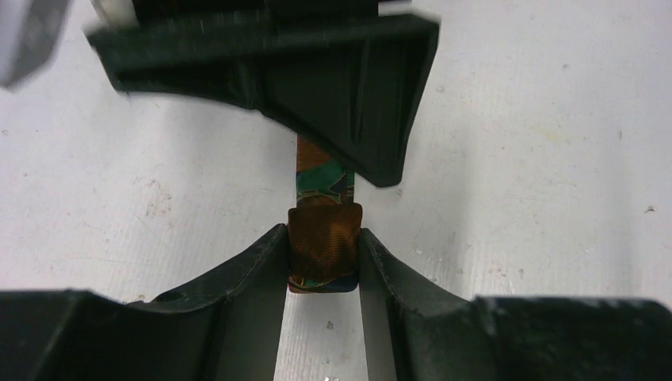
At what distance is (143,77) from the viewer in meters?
0.10

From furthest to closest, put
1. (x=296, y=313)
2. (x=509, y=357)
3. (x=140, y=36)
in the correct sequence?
(x=296, y=313)
(x=140, y=36)
(x=509, y=357)

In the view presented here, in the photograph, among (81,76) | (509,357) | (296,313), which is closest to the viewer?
(509,357)

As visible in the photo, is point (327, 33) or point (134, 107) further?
point (134, 107)

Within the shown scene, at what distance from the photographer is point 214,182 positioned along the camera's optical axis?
0.763 ft

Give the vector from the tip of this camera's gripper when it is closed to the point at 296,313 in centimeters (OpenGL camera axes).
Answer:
(-1.8, -5.6, -6.3)

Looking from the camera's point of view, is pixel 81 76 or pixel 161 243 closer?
pixel 161 243

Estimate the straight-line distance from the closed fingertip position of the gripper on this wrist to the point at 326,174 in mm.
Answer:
32

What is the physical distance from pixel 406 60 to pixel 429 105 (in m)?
0.12

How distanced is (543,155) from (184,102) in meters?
0.25

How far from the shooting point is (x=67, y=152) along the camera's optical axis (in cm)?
24.5

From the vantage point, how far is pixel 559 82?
23.2 cm

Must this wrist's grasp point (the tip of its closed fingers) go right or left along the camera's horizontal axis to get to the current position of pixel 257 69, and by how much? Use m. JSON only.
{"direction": "left", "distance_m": 0.019}

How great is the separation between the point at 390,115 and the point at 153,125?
18.6 cm

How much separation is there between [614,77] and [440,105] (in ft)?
0.39

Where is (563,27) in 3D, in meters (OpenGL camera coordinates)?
(0.162, 0.118, -0.239)

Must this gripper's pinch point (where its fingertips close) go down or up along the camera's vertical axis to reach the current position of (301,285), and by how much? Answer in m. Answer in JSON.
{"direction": "down", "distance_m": 0.020}

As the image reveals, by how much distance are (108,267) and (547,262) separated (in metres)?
0.28

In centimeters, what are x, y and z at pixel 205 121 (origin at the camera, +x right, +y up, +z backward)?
(-9.1, 5.2, -24.2)

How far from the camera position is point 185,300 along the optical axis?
2.74 inches

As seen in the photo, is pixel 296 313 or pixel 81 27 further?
pixel 81 27

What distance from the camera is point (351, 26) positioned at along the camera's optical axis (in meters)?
0.11

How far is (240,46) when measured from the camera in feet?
0.32

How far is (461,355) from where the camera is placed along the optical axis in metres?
0.04

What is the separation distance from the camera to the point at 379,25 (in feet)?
0.35

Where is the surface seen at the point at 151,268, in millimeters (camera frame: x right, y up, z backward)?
(-120, -48, -224)

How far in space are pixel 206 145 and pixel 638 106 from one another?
29.2 cm
